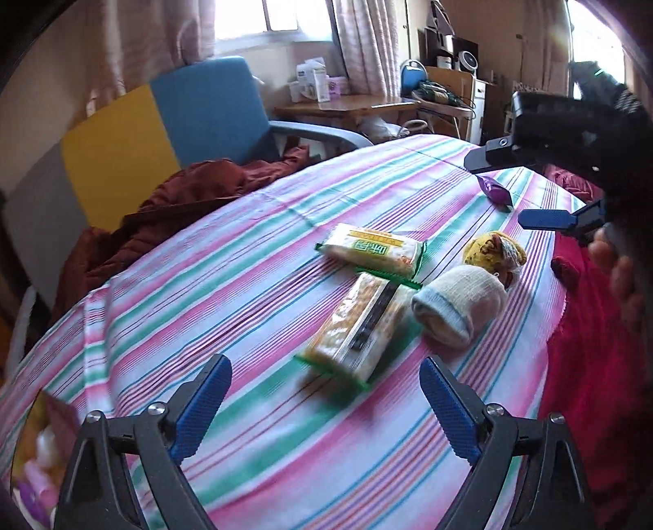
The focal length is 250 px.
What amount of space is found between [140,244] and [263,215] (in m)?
0.255

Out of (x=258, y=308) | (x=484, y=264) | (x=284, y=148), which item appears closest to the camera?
(x=484, y=264)

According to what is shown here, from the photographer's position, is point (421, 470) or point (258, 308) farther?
point (258, 308)

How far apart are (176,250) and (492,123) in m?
2.579

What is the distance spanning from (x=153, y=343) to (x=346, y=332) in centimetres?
19.2

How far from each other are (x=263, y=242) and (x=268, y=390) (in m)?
0.178

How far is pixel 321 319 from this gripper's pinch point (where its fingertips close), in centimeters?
8.1

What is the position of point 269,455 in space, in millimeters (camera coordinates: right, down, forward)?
(-37, 115, 138)

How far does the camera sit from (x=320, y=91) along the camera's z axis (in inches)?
35.38

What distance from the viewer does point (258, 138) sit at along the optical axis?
78.2 cm

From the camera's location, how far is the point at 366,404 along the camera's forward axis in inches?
6.22

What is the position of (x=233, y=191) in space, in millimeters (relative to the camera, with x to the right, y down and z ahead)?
(-181, -186, 450)

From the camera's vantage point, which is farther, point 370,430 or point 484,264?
point 484,264

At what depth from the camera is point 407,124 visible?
848 mm

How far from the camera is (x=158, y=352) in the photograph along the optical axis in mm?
197

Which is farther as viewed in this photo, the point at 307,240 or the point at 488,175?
the point at 488,175

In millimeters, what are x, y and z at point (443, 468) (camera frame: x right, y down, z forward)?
(77, 119, 117)

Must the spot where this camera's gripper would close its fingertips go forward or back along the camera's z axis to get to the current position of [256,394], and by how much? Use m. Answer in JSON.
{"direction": "forward", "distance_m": 0.039}

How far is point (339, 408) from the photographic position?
158 millimetres

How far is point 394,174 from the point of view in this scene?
382 mm

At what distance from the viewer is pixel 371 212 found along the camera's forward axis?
12.22 inches

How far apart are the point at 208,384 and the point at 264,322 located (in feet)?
0.416

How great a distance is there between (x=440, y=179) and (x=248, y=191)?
34.0cm

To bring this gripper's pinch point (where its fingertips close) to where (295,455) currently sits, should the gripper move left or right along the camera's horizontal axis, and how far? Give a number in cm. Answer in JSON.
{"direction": "left", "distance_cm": 1.9}

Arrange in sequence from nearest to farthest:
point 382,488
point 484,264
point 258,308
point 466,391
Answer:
point 466,391 → point 382,488 → point 484,264 → point 258,308

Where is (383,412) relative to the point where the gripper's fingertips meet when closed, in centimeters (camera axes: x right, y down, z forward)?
(4.0, 5.2, 2.2)

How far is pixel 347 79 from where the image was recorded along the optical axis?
106.5 cm
